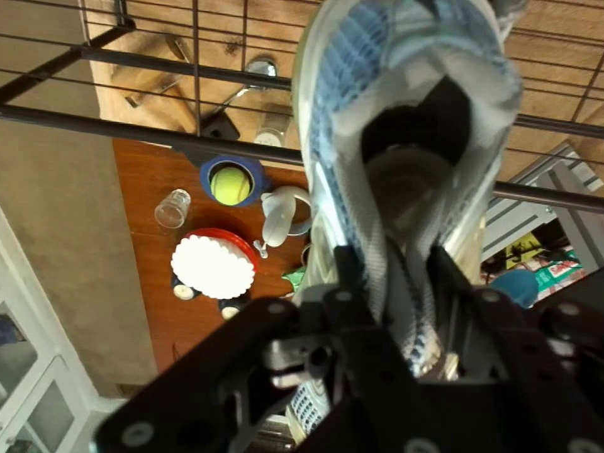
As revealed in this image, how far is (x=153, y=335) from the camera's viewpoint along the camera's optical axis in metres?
1.089

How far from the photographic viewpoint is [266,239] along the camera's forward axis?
2.395 ft

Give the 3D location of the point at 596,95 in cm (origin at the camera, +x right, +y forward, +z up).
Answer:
(41.0, 64.4, 18.2)

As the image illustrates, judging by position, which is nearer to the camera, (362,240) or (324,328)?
(324,328)

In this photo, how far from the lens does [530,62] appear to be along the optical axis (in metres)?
0.627

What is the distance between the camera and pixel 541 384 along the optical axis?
0.280 ft

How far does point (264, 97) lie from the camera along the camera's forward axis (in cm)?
69.8

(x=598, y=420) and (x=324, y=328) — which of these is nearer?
(x=598, y=420)

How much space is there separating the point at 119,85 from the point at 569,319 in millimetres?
722

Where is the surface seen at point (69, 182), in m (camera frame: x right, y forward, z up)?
(-0.893, 1.778, 0.171)

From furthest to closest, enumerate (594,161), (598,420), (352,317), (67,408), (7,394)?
1. (67,408)
2. (7,394)
3. (594,161)
4. (352,317)
5. (598,420)

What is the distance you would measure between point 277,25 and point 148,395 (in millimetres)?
630

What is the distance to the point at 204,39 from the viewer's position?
0.657 meters

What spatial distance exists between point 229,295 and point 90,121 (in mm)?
505

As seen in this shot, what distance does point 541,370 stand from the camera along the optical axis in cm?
9.0

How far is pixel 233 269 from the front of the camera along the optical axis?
0.825 metres

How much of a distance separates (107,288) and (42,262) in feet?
0.986

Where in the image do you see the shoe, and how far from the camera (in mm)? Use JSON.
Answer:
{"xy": [338, 126], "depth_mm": 140}
